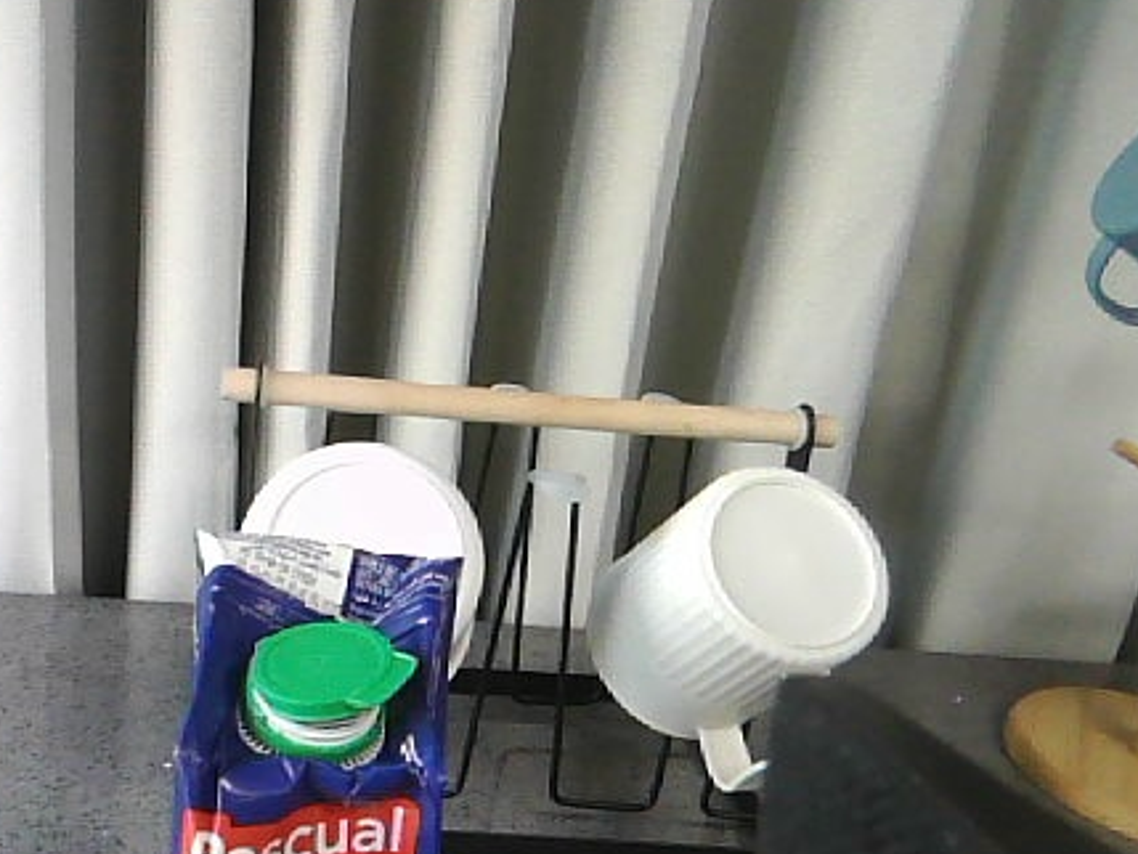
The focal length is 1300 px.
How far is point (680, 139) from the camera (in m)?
0.619
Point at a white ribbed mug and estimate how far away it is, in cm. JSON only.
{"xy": [752, 590], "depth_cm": 45.3}
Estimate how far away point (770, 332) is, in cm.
65.9
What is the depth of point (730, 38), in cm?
62.7
